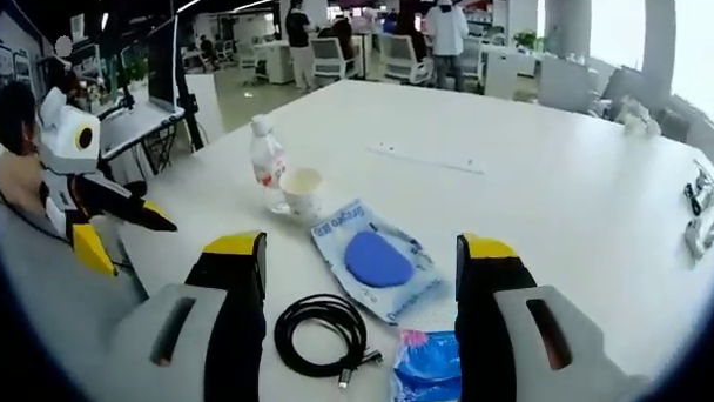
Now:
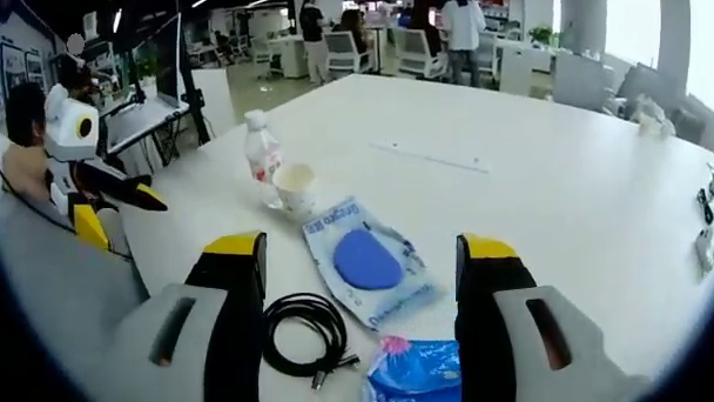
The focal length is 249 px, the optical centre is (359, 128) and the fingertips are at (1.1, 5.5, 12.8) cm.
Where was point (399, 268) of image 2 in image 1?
[410, 265]
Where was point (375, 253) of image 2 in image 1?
[384, 252]
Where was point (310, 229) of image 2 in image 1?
[319, 232]
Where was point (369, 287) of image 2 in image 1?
[381, 284]
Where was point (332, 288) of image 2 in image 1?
[347, 288]
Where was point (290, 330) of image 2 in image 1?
[309, 332]
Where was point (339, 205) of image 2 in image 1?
[346, 207]
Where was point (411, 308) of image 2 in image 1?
[426, 301]
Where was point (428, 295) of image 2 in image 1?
[439, 289]
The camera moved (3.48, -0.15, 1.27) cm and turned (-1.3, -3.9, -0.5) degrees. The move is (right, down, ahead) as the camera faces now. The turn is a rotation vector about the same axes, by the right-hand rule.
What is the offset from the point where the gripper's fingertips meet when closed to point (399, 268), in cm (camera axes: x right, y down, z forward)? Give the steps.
In image 1: (410, 265)
Lens distortion: large, but it mostly cancels out here
Without the rotation = (410, 265) rotated by (1.3, 3.9, 0.5) degrees = (426, 260)
Parallax in x = 426 - 399 = 27 px
Pixels from centre = 426 - 359 = 67 px
Depth = (focal length * move right - pixels from centre * move ahead) / parallax = (249 * 3.48 - 67 * 1.27) / 27 = (866.52 - 85.09) / 27 = 781.43 / 27 = 28.9 cm
Right of the camera: about 5.4 cm
Down from the camera: about 18.6 cm
Offset = (right, down, depth) - fingertips = (5.4, 18.6, 28.9) - (1.1, 5.5, 12.8) = (4.3, 13.1, 16.1) cm
Is that point where the fingertips would close? no
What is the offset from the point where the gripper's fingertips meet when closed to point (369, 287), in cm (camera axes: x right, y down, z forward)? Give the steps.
In image 1: (381, 284)
Lens distortion: too large to triangulate
Depth: about 26.4 cm
Right of the camera: about 1.2 cm
Down from the camera: about 19.8 cm
Offset = (right, down, depth) - fingertips = (1.2, 19.8, 26.4) - (1.1, 5.5, 12.8) = (0.1, 14.3, 13.6) cm
Is that point where the fingertips would close? no
